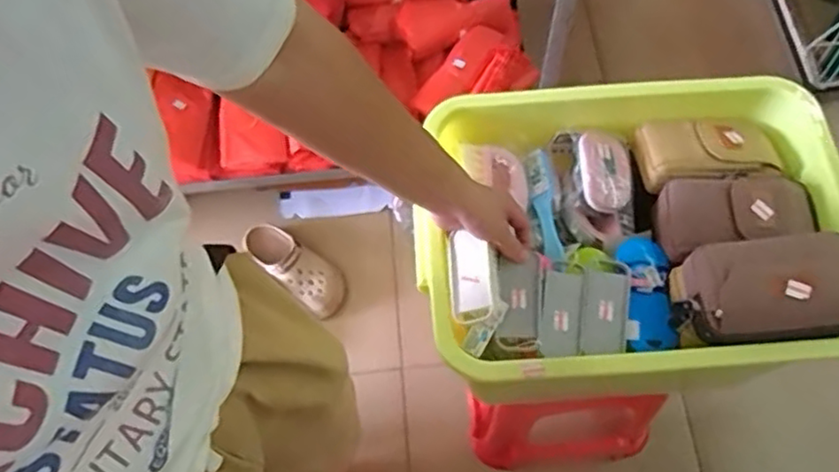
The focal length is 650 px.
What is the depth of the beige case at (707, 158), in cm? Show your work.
Edge pixels: (636, 160), (769, 137)
Physical size ≈ 17.6 cm
Apparent size = sqrt((769 - 636)^2 + (160 - 137)^2) = 135 px
Depth = focal length * physical size / apparent size = 650 * 17.6 / 135 = 84.7 cm
